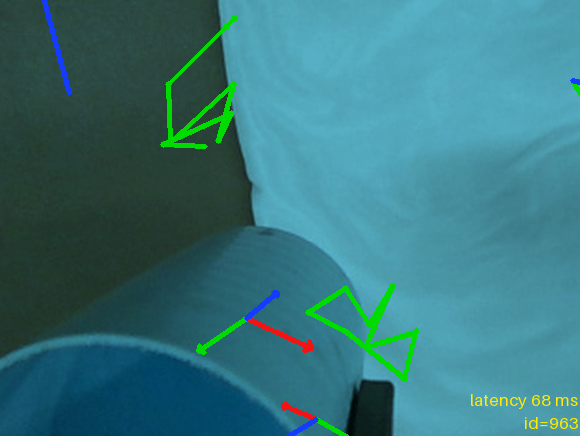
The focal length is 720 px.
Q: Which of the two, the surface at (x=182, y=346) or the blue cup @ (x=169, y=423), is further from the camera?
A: The blue cup @ (x=169, y=423)
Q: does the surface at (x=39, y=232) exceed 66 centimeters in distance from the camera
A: No
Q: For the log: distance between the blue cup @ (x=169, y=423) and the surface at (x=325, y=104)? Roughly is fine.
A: 18 centimeters
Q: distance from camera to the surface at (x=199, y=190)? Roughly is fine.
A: 36 centimeters
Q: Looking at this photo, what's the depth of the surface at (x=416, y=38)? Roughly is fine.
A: 32 centimeters
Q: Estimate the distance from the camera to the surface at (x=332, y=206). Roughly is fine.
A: 34 centimeters
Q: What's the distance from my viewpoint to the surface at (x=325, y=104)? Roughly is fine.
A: 33 centimeters
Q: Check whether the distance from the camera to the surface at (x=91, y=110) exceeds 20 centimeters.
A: Yes
